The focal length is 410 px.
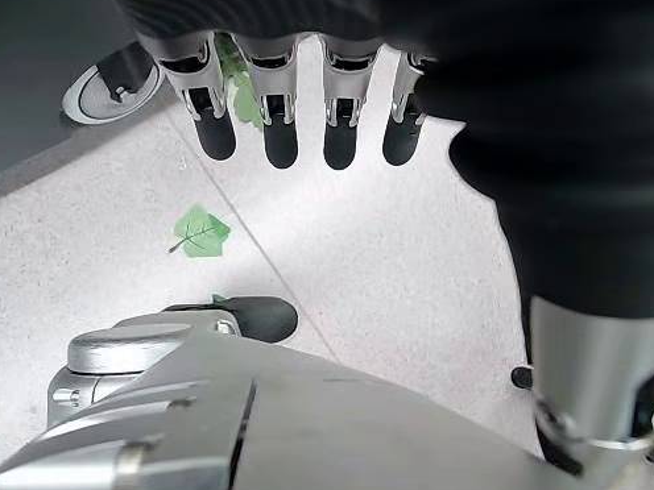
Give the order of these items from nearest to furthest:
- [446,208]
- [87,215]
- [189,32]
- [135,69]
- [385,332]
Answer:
[189,32] → [135,69] → [87,215] → [385,332] → [446,208]

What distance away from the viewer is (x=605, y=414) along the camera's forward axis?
2.50 inches

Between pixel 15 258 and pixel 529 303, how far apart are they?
1.983ft

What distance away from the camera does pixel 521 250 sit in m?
0.064

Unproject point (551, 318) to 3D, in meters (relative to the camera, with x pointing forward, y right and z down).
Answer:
(0.063, 0.035, 0.011)

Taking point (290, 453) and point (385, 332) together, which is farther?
point (385, 332)

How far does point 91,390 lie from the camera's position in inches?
7.49

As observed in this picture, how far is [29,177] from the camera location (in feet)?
1.742

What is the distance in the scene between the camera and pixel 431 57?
0.211 feet

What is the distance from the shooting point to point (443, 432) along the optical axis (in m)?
0.081

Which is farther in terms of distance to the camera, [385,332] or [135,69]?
[385,332]

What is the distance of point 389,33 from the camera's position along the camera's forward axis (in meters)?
0.066

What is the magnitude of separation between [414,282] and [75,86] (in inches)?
19.23

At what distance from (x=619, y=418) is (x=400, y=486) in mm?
36

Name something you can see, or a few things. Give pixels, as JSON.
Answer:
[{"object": "loose leaf", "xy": [202, 231]}]

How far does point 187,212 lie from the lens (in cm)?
56.9

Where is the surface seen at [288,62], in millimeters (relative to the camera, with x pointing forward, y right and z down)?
(152, -14, -64)

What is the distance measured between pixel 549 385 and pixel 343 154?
5.77 inches
